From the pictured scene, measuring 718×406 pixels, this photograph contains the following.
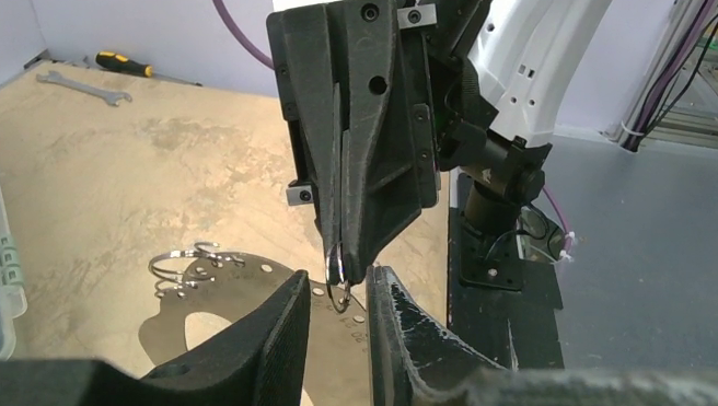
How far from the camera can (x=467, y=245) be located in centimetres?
55.1

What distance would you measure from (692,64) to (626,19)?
5.28 inches

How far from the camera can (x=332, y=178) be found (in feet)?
0.57

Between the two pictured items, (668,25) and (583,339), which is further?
(668,25)

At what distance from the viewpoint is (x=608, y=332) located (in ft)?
1.57

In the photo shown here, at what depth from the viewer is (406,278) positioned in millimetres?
521

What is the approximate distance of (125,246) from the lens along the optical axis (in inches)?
20.38

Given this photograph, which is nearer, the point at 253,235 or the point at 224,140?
the point at 253,235

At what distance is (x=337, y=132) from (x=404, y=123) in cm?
4.1

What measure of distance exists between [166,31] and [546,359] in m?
0.76

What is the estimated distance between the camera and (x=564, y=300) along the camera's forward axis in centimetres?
50.7

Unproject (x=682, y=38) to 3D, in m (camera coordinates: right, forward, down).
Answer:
(0.458, 0.645, -0.232)

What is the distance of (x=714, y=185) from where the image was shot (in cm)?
70.2

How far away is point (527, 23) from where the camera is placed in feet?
1.12

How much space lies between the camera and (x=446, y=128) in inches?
12.73

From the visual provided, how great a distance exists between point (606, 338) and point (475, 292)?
0.14m

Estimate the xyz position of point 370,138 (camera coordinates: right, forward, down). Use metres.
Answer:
(0.004, 0.180, -0.025)

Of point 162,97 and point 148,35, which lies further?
point 148,35

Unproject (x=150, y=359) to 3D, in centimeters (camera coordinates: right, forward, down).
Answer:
(-18.6, 42.3, 14.0)

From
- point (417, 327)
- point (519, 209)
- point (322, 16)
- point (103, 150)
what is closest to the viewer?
point (417, 327)

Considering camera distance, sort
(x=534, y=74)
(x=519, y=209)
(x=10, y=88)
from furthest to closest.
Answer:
1. (x=10, y=88)
2. (x=519, y=209)
3. (x=534, y=74)

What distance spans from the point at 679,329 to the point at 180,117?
2.321 feet

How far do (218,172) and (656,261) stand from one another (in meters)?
0.57
